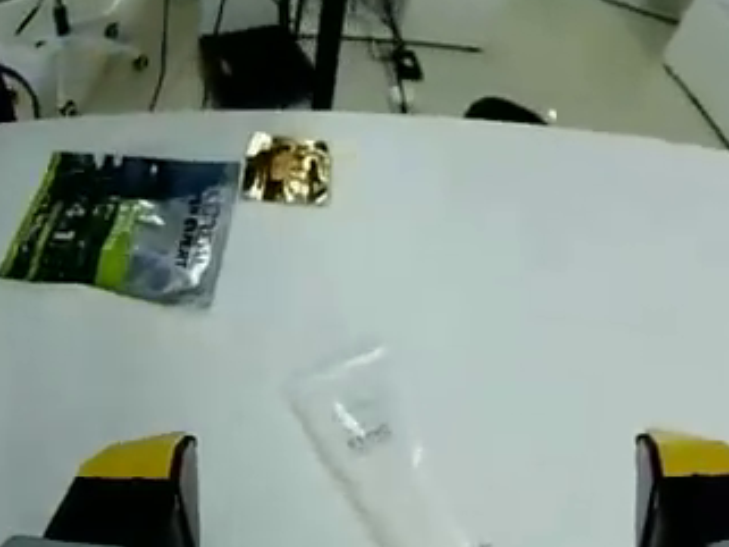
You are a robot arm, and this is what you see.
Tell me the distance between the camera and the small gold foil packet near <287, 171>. roughly 0.333 metres
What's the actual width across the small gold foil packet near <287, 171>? roughly 0.062 metres
